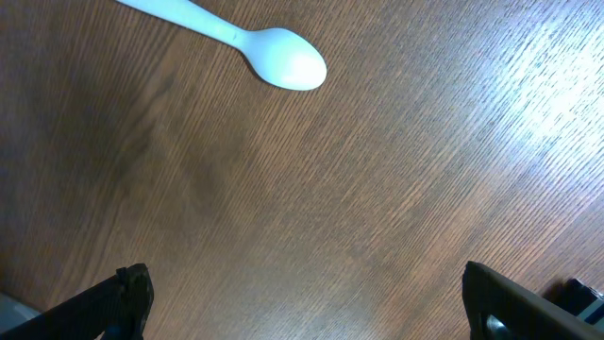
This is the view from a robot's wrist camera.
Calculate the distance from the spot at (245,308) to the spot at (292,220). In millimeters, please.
94 mm
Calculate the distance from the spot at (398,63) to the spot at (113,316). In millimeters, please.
189 mm
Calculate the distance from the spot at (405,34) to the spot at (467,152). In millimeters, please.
87 mm
